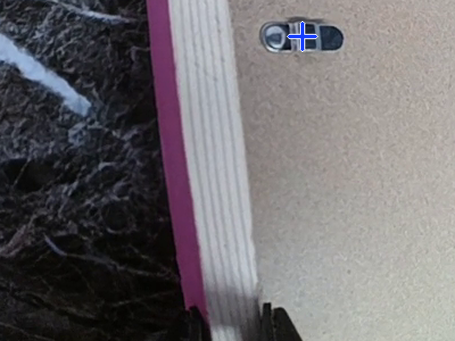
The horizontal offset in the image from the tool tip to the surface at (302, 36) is 20 millimetres to the right.
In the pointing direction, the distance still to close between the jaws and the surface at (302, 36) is 47 millimetres.
